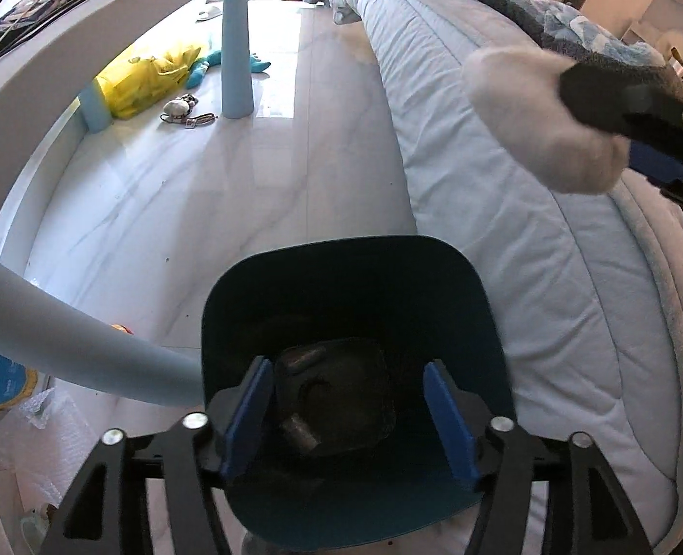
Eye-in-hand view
Q1. Find which of the pale blue quilt at [518, 256] and pixel [356, 542] lies farther from the camera. Answer in a sentence.
A1. Of the pale blue quilt at [518, 256] and pixel [356, 542], the camera is farther from the pale blue quilt at [518, 256].

Q2. Find the depth of the dark blue trash bin at [348, 252]. Answer in a sentence.
A2. From the look of it, the dark blue trash bin at [348, 252] is 239 mm from the camera.

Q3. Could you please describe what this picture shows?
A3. A gripper's dark jaws are over an open dark bin standing on a pale marble-look floor, between a light blue frame on the left and pale quilted bedding on the right.

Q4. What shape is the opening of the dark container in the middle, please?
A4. A square with rounded corners

Q5. What's the length of the vector from the pale blue quilt at [518, 256] to the dark blue trash bin at [348, 252]? Answer in a sentence.
A5. A straight line from the pale blue quilt at [518, 256] to the dark blue trash bin at [348, 252] would be 137 mm long.

Q6. From where this photo was taken, how far away is the yellow bag at [149, 80]? Answer in a sentence.
A6. In camera coordinates, the yellow bag at [149, 80] has a depth of 578 mm.

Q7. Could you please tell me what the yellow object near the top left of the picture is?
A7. A yellow plastic bag

